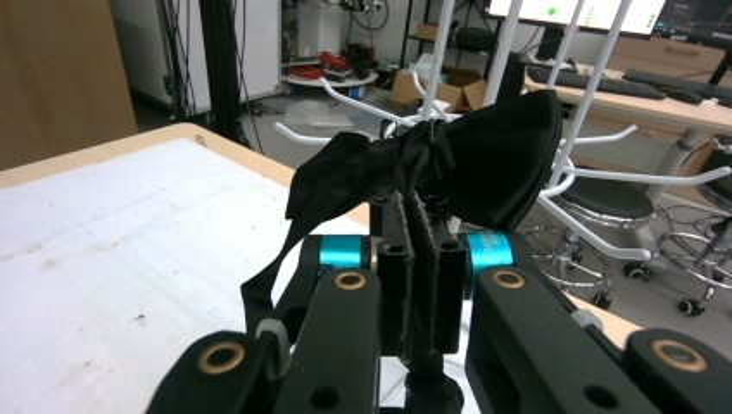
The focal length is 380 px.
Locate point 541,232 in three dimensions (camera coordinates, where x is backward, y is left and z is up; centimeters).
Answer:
(-165.0, -77.5, -11.3)

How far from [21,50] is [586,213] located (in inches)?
81.82

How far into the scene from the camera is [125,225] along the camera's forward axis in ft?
1.41

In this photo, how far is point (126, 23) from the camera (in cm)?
204.0

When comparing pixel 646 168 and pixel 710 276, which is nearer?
pixel 710 276

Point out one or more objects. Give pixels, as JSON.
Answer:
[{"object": "black bow tie", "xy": [432, 168]}, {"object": "white wire rack", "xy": [582, 102]}]

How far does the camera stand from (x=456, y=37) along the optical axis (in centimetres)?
282.4

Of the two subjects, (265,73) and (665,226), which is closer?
(665,226)

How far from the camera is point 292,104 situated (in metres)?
2.79

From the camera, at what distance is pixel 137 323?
324 millimetres

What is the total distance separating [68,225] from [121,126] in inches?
68.34

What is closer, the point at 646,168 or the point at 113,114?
the point at 646,168

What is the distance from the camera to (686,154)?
1503mm

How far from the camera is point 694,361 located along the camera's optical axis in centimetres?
5.1

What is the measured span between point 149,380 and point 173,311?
0.07 metres

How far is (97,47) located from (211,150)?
151.5cm

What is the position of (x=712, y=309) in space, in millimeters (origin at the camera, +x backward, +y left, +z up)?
(-1403, -1304, -388)

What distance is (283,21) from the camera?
2943mm
